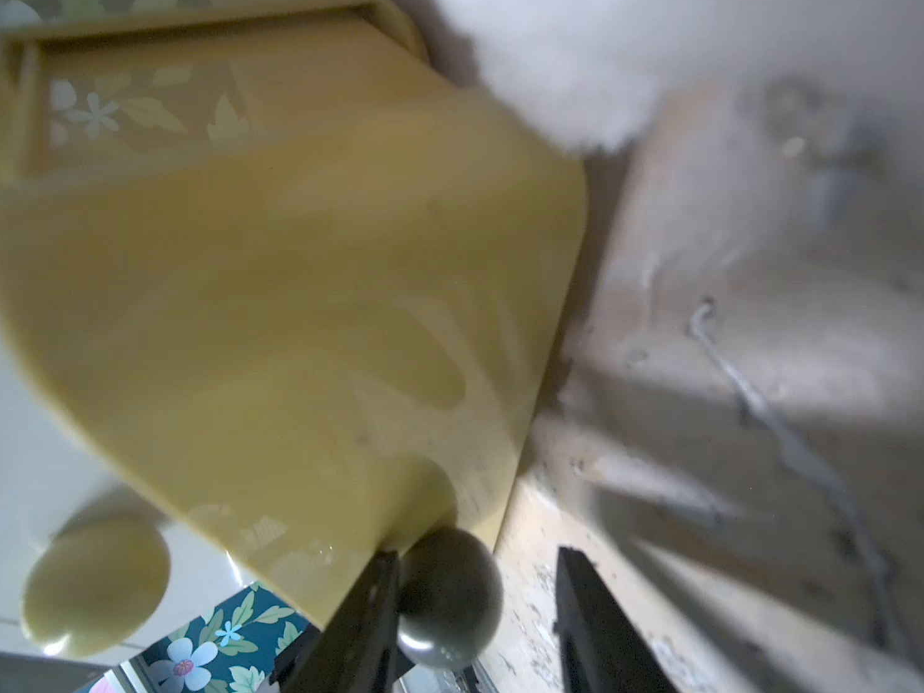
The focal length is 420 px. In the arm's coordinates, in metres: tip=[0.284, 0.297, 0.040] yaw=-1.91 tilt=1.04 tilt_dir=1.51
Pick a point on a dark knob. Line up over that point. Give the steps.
Dark knob: pixel (448, 599)
Going straight down, the gripper lands at: (468, 574)
Error right in the picture ~ 0.002 m
Error up in the picture ~ -0.002 m
Picture right, in the arm's axes = (cos(yaw), sin(yaw)) = (cos(-1.91), sin(-1.91)) = (-0.333, -0.943)
Picture up, in the arm's axes = (-sin(yaw), cos(yaw)) = (0.943, -0.333)
Move = error right * picture right + error up * picture up = 0.002 * (-0.333, -0.943) + (-0.002) * (0.943, -0.333) = (-0.003, -0.001) m
Goal = tip + move = (0.284, 0.297) + (-0.003, -0.001) = (0.281, 0.296) m
Distance to move = sqrt((-0.003)**2 + (-0.001)**2) = 0.003 m
Lined up before moving (within 0.02 m)? 0.003 < 0.02, so yes
